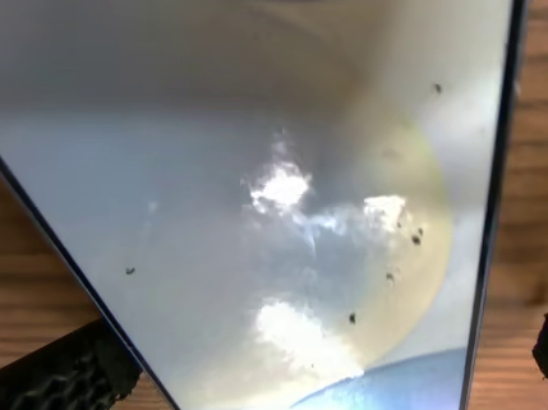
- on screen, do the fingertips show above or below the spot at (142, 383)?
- Above
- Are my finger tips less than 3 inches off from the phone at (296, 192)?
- Yes
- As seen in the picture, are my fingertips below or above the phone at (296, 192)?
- Below
